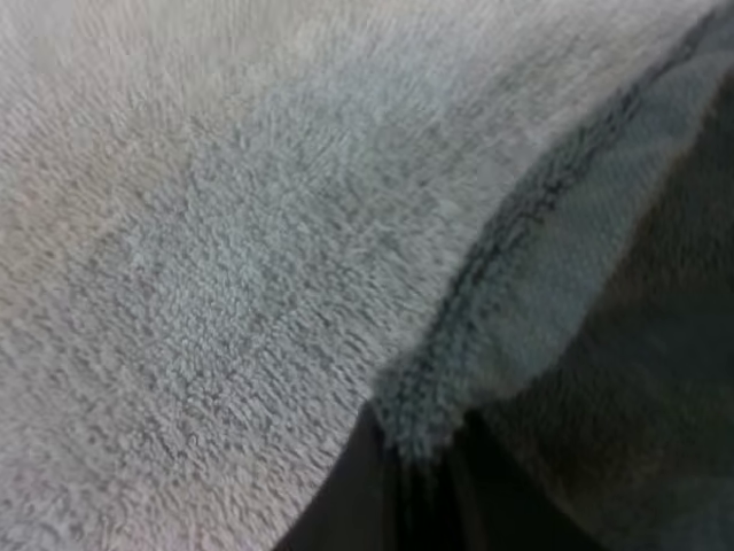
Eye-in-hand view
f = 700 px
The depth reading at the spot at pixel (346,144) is 17 cm.
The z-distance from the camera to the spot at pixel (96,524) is 16 cm.
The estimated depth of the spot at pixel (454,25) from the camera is 18 cm.
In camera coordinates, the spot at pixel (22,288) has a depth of 16 cm.
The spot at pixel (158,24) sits 17 cm from the camera.
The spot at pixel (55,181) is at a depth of 17 cm.
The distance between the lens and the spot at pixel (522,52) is 18 cm.
